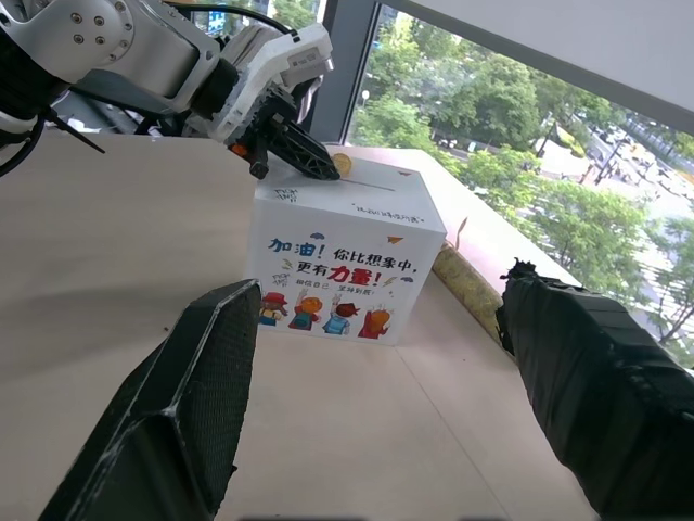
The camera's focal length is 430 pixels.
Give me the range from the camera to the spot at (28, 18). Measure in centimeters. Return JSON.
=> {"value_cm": 25}
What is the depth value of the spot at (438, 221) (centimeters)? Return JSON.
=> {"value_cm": 38}
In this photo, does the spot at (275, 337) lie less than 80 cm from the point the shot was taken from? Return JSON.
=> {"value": true}
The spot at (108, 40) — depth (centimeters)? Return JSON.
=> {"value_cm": 27}
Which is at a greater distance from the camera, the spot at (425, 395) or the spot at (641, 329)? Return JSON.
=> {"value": "spot at (425, 395)"}
